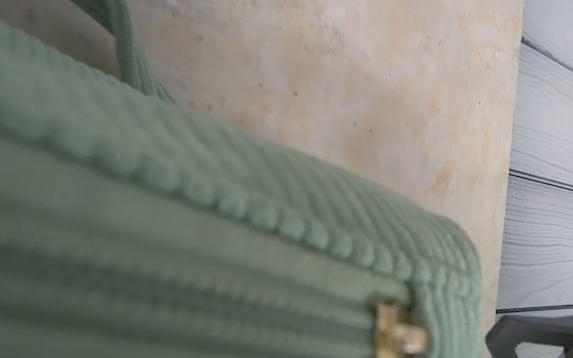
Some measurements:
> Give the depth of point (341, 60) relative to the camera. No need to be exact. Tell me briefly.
Along the camera's viewing axis, point (341, 60) is 27 cm out.
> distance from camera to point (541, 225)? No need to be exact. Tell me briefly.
Relative to the camera, point (541, 225) sits at a depth of 58 cm.
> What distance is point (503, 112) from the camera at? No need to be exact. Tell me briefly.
Relative to the camera, point (503, 112) sits at a depth of 54 cm.
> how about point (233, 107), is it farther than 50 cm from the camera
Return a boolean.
false
